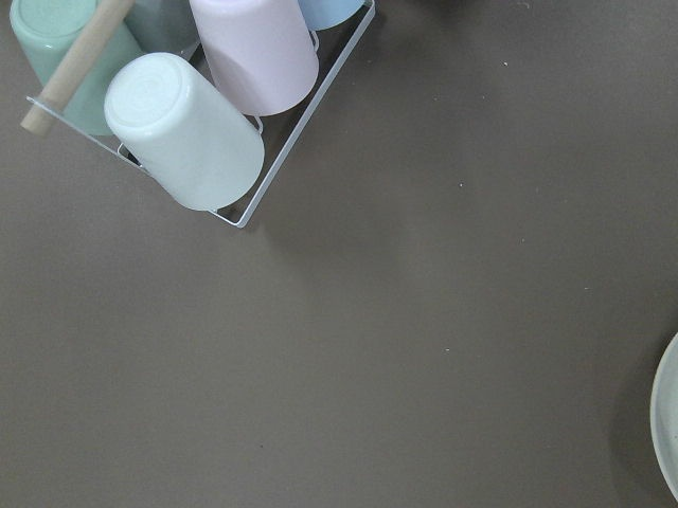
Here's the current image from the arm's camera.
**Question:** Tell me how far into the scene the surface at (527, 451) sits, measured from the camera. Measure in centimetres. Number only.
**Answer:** 37.3

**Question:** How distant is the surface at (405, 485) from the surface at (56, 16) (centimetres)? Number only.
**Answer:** 39.7

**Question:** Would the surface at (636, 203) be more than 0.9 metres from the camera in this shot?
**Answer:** No

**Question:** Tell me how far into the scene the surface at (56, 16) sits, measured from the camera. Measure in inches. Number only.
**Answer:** 11.4

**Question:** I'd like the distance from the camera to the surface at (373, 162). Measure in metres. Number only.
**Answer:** 0.418

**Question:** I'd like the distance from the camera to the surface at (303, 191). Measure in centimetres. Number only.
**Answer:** 42.3

